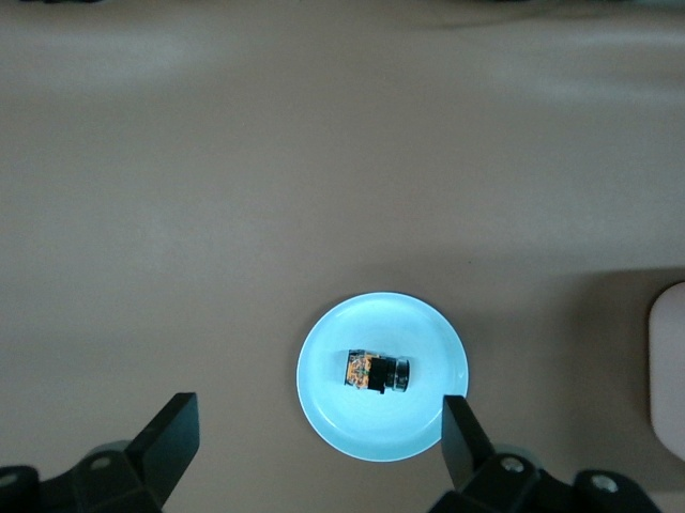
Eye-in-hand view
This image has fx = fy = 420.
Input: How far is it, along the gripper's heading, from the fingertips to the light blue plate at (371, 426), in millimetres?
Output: 288 millimetres or so.
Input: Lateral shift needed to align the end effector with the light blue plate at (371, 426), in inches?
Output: Should be 1.5 inches right.
